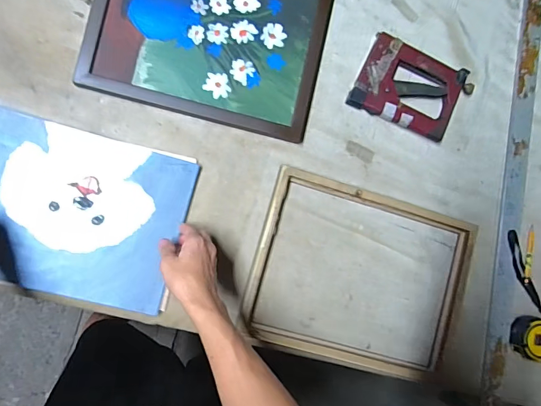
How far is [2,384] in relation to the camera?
1182 millimetres

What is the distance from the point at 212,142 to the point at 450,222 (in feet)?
1.336

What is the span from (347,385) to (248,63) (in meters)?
1.071

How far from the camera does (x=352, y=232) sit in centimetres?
61.4

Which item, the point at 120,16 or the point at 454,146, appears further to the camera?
the point at 454,146

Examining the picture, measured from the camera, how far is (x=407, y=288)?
2.039 ft

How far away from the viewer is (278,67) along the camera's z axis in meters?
0.589

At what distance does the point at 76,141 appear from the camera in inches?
21.46

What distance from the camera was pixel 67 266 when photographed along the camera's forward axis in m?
0.533

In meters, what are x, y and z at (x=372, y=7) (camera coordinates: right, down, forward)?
(0.169, -0.323, 0.640)

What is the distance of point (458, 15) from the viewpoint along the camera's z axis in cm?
66.3

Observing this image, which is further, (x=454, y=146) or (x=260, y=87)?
(x=454, y=146)

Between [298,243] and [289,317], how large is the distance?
113 mm

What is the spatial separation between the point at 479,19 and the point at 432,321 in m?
0.519

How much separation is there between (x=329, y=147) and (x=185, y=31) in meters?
0.281

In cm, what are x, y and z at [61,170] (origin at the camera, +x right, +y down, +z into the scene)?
(-29.6, -4.6, 53.6)

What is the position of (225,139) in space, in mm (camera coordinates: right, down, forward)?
(-70, -97, 589)

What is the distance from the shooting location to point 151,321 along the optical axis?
56.4 cm

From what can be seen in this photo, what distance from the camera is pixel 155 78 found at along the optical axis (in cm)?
56.2

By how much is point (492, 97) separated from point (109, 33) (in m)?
0.631
